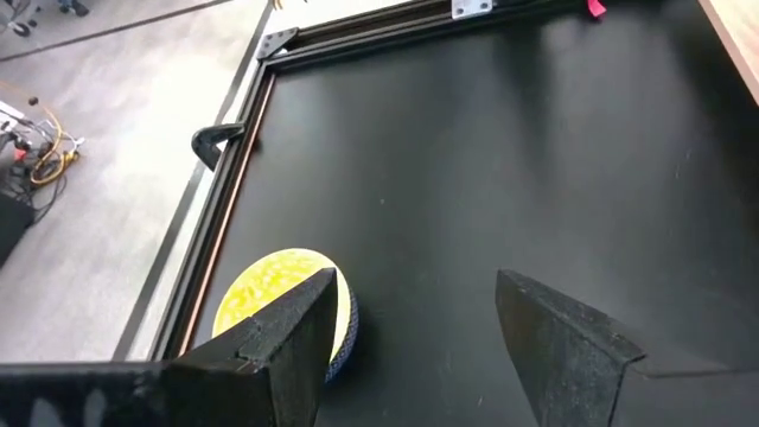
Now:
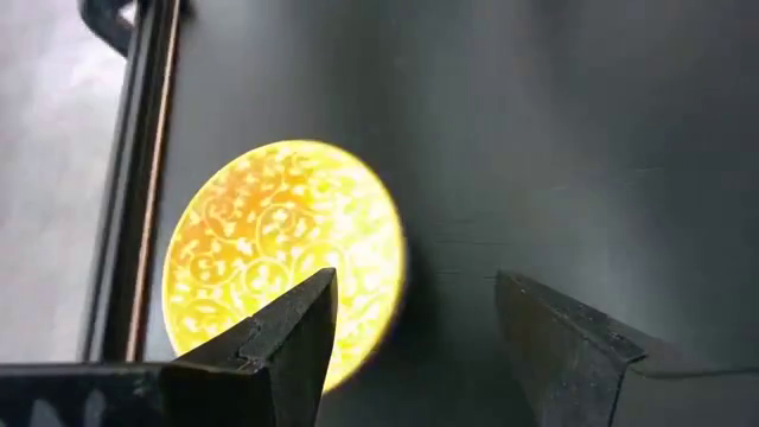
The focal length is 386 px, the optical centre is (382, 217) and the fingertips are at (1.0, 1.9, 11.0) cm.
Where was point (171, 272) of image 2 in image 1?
[221, 316]
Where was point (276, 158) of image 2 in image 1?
[293, 256]
